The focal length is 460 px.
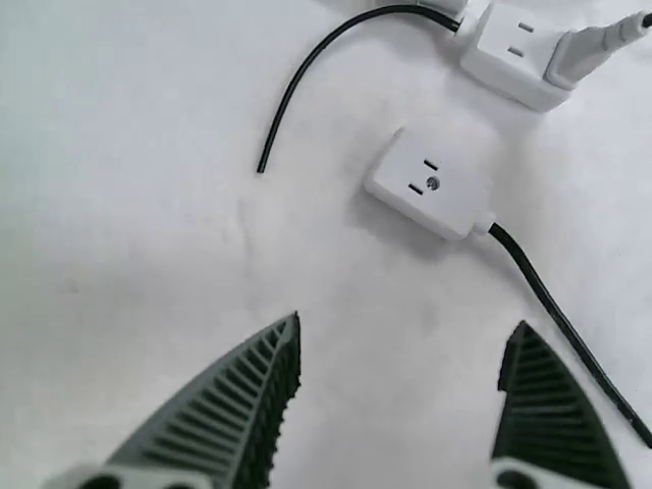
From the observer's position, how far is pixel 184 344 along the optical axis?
19.2cm

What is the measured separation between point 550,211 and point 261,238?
0.123 meters

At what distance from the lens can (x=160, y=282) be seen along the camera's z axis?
0.191 metres

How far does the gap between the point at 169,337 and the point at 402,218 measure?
10.9 cm

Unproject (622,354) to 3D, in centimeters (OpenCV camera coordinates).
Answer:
(13.6, 5.1, 20.5)

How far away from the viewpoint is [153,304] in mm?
191

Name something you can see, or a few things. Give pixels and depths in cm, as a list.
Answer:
- empty socket (428,183): 19.5 cm

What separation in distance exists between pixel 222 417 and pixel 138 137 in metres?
0.134

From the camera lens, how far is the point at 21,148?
0.186 m

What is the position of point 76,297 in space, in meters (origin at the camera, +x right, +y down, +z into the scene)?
(-0.097, 0.024, 0.190)

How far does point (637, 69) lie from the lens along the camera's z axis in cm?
19.7

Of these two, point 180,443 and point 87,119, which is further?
point 87,119

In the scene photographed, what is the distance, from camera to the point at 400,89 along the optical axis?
191mm

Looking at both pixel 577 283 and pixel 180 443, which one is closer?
pixel 180 443

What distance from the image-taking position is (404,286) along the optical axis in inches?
7.74

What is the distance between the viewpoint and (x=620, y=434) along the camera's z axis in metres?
0.207

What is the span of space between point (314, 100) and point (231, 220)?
60 millimetres
